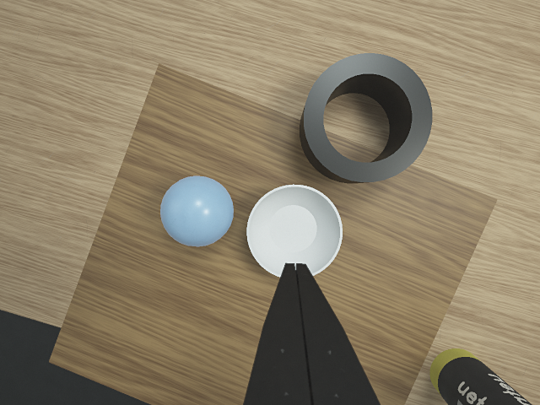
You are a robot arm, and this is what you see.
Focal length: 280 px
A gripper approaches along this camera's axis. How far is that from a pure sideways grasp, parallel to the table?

Around 87°

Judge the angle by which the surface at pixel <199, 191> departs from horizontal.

Around 39°

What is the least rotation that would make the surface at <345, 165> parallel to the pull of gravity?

Around 90°

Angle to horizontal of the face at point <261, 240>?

Around 48°

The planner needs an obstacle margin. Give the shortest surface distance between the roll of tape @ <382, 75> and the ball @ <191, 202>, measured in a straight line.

Around 3 in

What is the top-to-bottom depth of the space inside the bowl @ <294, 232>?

Around 1 in

